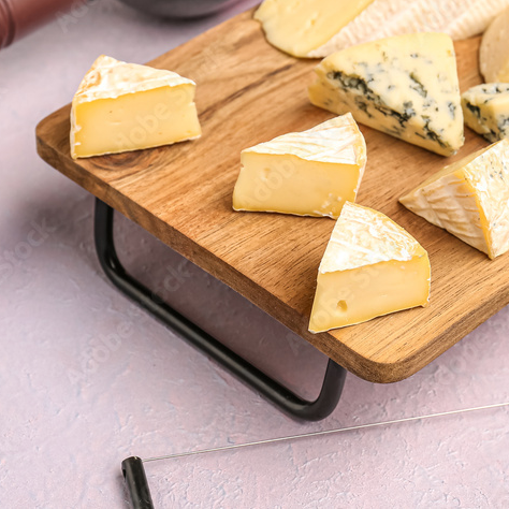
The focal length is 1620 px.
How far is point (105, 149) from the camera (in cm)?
57.1
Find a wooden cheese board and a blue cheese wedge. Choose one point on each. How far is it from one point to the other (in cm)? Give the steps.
Wooden cheese board: at (391, 170), depth ≈ 58.5 cm
Blue cheese wedge: at (397, 89), depth ≈ 58.7 cm
Offset in the image plane ≈ 2.9 cm
Depth offset = 58.7 − 58.5 = 0.2 cm
Straight-line distance = √(offset in the image plane² + depth offset²) = √(2.9² + 0.2²) = 2.9 cm
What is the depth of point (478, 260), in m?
0.55
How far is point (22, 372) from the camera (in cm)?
56.7
